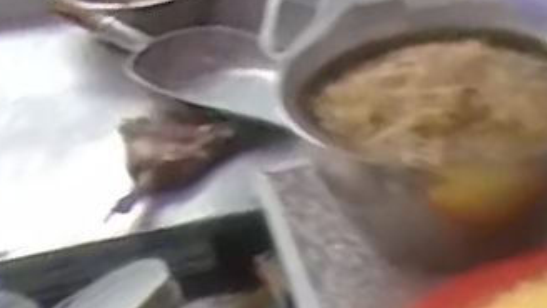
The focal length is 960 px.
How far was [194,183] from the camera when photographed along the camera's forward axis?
1119mm

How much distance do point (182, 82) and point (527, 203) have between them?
69.9cm

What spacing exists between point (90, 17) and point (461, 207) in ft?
2.572

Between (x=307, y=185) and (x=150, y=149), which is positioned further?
(x=150, y=149)

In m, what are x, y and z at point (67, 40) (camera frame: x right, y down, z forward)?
(-0.299, -0.165, 1.429)

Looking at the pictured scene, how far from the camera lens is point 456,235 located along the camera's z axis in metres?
0.820

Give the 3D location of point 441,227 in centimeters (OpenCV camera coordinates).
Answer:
(14.3, 6.3, 81.0)

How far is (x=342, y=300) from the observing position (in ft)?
2.700

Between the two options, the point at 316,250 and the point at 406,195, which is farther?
the point at 316,250

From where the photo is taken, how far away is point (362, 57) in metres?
0.908

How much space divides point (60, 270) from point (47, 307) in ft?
0.274

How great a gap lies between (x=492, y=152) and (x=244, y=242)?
1.367 meters

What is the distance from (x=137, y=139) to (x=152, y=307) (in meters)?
0.665

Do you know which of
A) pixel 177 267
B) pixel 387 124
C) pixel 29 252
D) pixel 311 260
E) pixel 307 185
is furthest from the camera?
pixel 177 267

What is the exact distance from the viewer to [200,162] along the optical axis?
1.124m

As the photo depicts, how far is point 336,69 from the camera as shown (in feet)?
2.961

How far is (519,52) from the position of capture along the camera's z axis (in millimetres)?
893

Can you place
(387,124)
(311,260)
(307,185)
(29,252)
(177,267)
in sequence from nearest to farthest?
(387,124) → (311,260) → (307,185) → (29,252) → (177,267)

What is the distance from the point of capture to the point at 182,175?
1120 mm

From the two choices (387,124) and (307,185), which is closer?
(387,124)

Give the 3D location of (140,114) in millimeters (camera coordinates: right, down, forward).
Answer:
(-168, -51, 1234)

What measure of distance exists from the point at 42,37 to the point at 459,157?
92.2cm

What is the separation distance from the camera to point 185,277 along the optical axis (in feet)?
6.813
